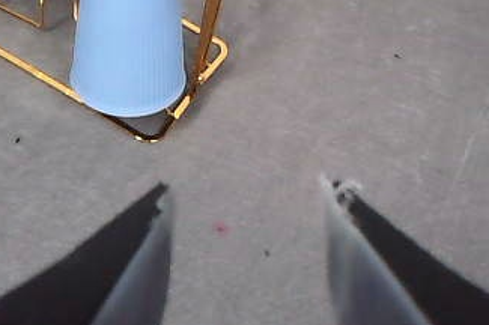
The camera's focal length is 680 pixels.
How far to the left or right of where the gripper is pointing is the blue ribbed cup near (130, 54)? (in mm) Roughly is fine. Write numbers in words.
left: eighty-four millimetres
Robot, how far forward along the approach axis is the blue ribbed cup near (130, 54) from your fingertips? (in mm) Roughly is fine. Write numbers in words.
two hundred ninety-eight millimetres
